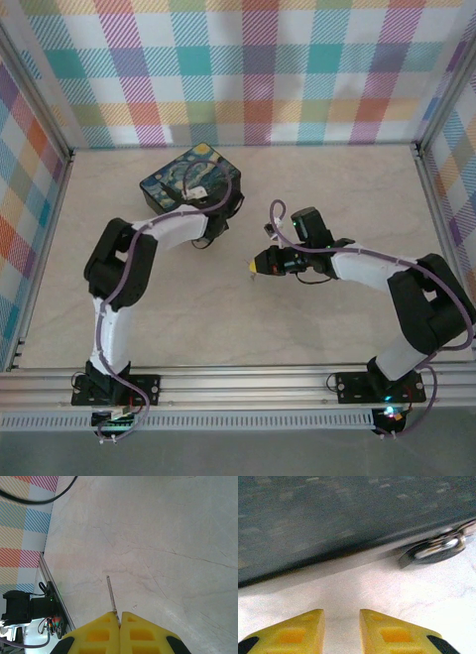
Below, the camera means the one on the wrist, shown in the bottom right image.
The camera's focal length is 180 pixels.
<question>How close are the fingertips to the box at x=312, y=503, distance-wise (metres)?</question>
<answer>0.066 m</answer>
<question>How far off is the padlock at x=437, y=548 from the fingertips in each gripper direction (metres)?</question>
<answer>Right by 0.042 m; up by 0.040 m; forward by 0.002 m</answer>
